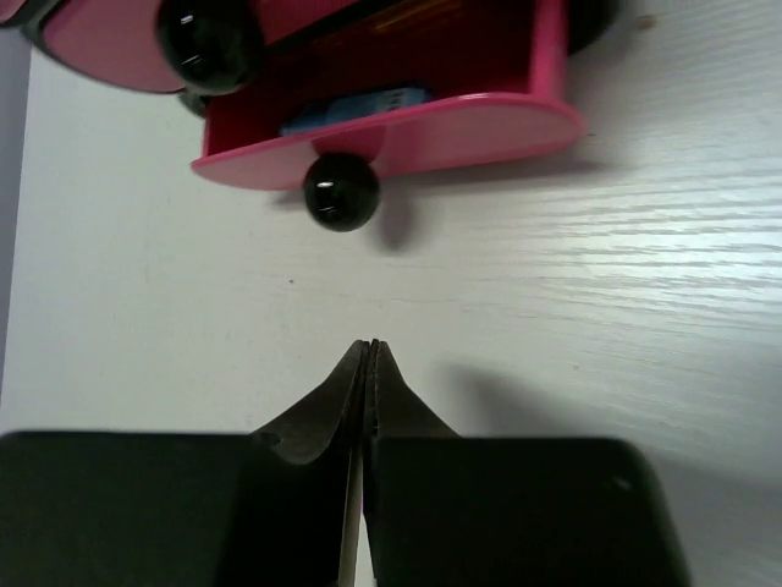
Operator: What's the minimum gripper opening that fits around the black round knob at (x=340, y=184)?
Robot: 2.8 cm
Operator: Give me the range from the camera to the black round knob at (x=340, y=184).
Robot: 17.6 cm
